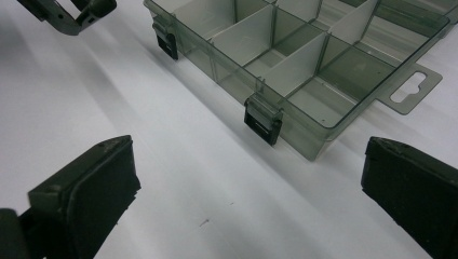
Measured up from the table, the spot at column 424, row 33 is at 3 cm.
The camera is 14 cm above the table.
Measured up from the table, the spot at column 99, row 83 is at 0 cm.
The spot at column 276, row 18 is 3 cm above the table.
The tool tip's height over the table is 4 cm.
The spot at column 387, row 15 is 3 cm above the table.
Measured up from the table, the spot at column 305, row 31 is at 3 cm.
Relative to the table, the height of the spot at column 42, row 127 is 0 cm.
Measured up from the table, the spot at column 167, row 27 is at 3 cm.
